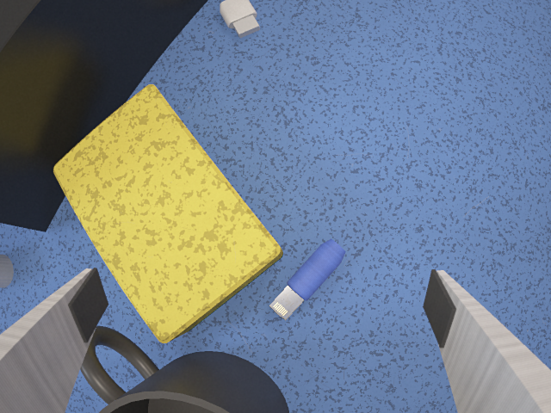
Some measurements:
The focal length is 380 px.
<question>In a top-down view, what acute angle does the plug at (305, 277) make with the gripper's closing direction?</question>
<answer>48°</answer>
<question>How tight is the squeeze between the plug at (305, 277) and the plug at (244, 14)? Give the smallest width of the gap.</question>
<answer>14.1 centimetres</answer>
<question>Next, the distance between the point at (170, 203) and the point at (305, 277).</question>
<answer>7.8 centimetres</answer>
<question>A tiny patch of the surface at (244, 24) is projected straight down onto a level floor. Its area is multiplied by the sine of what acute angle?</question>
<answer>90°</answer>
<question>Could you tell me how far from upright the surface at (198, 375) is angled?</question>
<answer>0°</answer>
